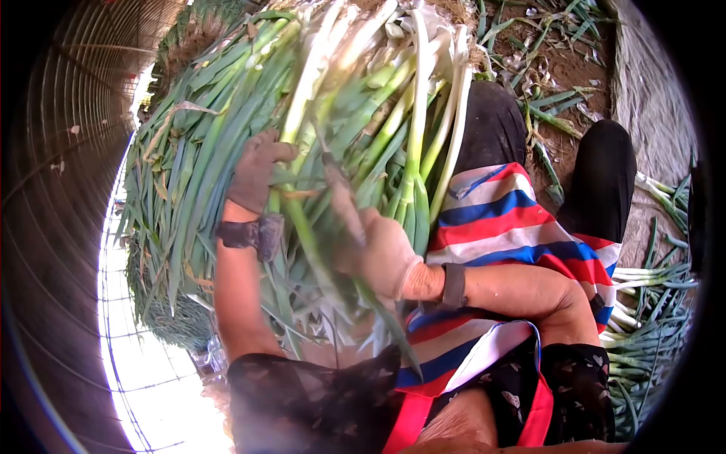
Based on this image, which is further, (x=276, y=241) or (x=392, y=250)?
(x=276, y=241)

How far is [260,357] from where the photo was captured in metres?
0.231

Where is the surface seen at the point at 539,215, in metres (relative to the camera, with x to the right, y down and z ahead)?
(0.298, -0.009, 0.281)

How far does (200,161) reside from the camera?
36.3 cm

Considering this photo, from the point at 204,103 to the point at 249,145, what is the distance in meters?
0.192

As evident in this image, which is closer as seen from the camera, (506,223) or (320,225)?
(506,223)

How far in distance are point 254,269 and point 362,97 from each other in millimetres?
338

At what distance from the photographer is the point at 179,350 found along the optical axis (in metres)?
2.100

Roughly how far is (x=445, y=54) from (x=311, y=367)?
553mm

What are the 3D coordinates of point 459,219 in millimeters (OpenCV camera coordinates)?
(169, -3, 342)

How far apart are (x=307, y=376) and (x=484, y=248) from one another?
30.2 cm

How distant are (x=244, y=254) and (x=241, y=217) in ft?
0.175

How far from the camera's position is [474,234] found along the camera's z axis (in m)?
0.324

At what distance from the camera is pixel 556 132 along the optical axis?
19.91 inches

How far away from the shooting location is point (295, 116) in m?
0.319

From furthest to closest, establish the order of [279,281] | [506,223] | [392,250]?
[279,281], [506,223], [392,250]

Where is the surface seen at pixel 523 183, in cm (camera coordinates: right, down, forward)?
(26.9, -5.9, 28.9)

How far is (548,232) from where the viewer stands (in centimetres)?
26.9

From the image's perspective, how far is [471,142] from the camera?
325mm

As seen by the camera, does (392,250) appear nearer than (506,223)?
Yes

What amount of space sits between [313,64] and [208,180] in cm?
26.8

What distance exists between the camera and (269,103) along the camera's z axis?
375mm

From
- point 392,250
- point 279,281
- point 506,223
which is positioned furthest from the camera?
point 279,281
